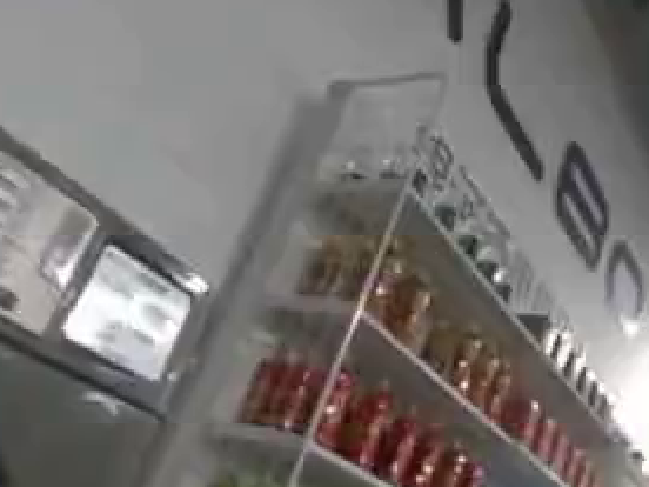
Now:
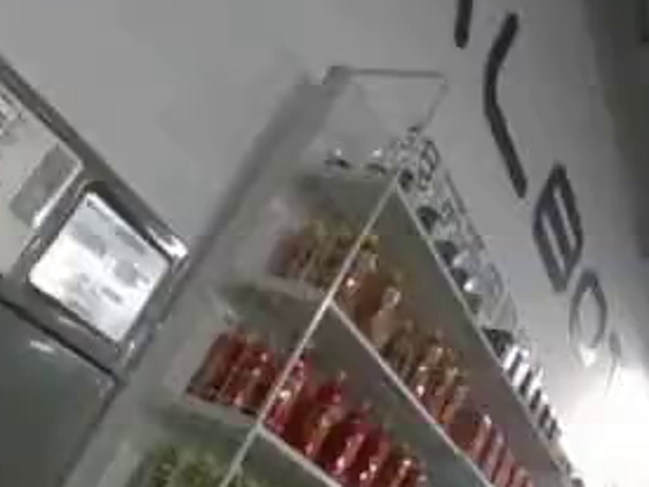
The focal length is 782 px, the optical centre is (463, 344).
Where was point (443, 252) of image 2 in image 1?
[466, 248]
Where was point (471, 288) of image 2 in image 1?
[500, 278]
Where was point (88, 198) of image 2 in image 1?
[107, 251]
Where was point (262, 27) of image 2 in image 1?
[259, 55]
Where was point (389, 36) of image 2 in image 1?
[384, 43]
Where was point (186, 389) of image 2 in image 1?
[237, 417]
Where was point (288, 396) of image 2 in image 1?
[334, 410]
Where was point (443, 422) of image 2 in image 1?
[491, 414]
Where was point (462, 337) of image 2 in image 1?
[498, 328]
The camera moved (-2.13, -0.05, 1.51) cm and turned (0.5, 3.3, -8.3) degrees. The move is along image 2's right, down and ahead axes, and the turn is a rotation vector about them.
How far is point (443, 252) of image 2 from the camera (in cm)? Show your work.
Same point in image 1: (466, 248)
Lens distortion: small
With the camera's turn undone = (466, 248) rotated by (-0.5, -3.3, 8.3) degrees = (434, 253)
Disparity in x = 434 - 443 = -9 px, too small to triangulate
Depth ≈ 207.8 cm
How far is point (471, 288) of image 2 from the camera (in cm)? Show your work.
Same point in image 1: (500, 278)
Lens distortion: small
With the camera's turn undone = (500, 278) rotated by (-0.5, -3.3, 8.3) degrees = (464, 288)
Disparity in x = 464 - 471 = -7 px, too small to triangulate
Depth ≈ 234.7 cm
